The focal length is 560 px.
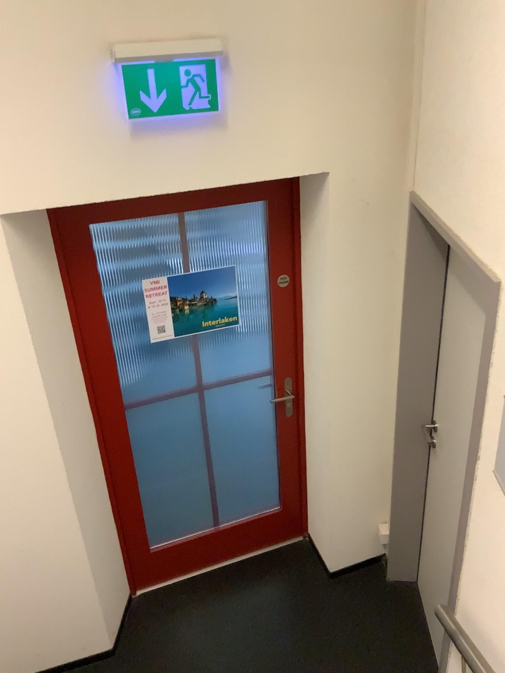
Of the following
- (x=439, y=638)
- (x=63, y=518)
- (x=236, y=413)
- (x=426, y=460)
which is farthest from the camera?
(x=236, y=413)

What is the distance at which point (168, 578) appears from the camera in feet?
9.87

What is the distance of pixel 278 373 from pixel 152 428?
67cm

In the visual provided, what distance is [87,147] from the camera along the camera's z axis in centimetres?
177

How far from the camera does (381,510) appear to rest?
9.61 feet

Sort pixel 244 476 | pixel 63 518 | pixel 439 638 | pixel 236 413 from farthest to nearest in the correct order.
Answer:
1. pixel 244 476
2. pixel 236 413
3. pixel 63 518
4. pixel 439 638

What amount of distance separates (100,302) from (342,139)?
1.16 m

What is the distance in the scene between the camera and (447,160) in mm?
1626

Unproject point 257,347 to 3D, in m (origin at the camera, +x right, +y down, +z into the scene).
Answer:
(0.03, 0.09, 2.72)

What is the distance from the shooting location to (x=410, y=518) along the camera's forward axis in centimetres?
275

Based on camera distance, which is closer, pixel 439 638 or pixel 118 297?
pixel 439 638

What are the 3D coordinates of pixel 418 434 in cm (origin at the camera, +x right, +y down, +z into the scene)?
(76, 48, 255)

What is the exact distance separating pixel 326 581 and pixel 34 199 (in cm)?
236

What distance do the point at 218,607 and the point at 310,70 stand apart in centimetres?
250

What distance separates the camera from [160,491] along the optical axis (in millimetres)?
2908

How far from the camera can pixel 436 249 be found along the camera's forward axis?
84.3 inches

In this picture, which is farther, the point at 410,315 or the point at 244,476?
the point at 244,476

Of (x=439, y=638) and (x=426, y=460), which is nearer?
(x=439, y=638)

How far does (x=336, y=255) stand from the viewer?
224cm

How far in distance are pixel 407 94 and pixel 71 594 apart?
8.08 ft

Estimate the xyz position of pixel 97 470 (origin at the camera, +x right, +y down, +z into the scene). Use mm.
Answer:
(-686, 630, 2494)

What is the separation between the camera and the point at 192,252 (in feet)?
7.92

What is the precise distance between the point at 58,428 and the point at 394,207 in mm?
1568
